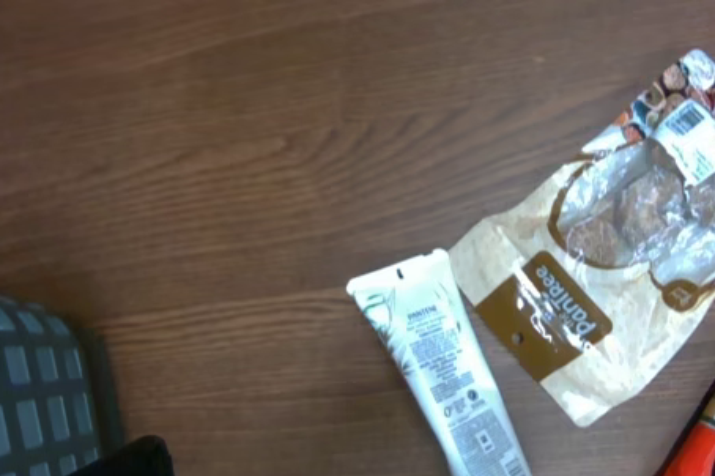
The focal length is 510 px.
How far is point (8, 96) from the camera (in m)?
0.421
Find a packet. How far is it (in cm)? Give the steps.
Location: (594, 270)
Edge pixels: (573, 159), (704, 314)
Size in pixels = √((704 - 573)² + (314 - 159)²) = 203 px
Physical size ≈ 13.5 cm
Distance = focal length × physical size / size in pixels = 510 × 13.5 / 203 = 33.9 cm
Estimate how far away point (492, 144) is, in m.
0.381
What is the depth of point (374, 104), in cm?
39.2
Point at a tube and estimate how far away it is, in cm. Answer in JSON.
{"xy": [408, 300], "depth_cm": 34.4}
